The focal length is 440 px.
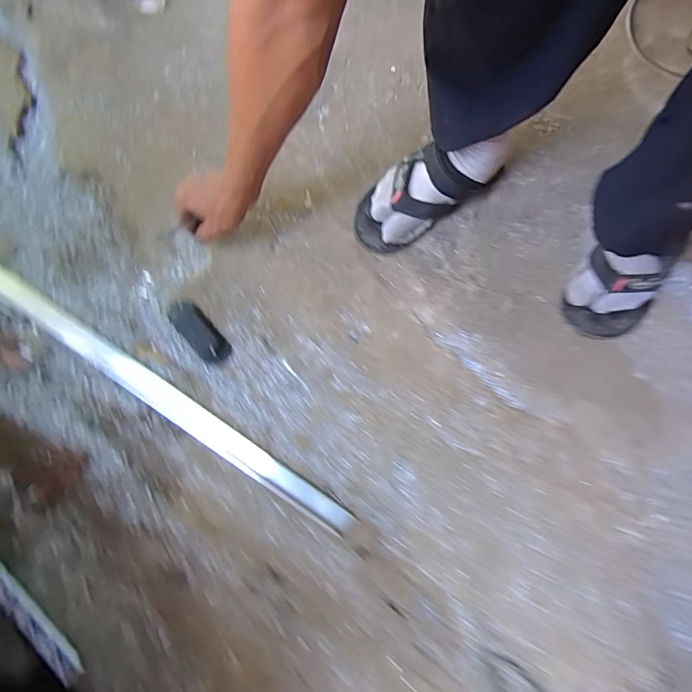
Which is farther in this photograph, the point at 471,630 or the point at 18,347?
the point at 18,347

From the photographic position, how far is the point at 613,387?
59.6cm

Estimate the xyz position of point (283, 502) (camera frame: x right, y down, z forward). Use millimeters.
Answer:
(-76, 190, 531)

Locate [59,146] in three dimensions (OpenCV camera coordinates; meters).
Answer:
(-0.470, -0.327, 0.715)

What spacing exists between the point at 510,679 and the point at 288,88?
2.134ft

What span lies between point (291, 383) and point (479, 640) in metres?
0.370

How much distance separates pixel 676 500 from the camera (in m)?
0.557

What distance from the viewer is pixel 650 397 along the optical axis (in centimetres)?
59.2

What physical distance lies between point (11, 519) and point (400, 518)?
45.2 centimetres

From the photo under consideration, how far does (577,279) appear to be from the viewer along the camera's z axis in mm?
627

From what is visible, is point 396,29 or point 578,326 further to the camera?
point 396,29

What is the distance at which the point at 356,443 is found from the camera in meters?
0.561

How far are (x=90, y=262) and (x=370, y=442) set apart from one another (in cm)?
47.7

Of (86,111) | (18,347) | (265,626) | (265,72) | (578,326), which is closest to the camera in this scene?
(265,72)

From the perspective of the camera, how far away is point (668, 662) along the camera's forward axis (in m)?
0.508

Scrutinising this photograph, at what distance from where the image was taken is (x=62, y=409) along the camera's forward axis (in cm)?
54.4

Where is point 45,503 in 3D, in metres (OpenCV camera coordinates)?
(-0.347, 0.182, 0.503)

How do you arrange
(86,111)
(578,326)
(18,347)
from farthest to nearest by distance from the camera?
(86,111) > (578,326) > (18,347)

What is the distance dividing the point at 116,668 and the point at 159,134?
74.8 centimetres

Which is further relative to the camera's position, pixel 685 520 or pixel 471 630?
pixel 685 520

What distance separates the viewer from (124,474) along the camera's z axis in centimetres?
52.5

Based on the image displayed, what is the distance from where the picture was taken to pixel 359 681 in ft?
1.532

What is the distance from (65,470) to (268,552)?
0.859ft
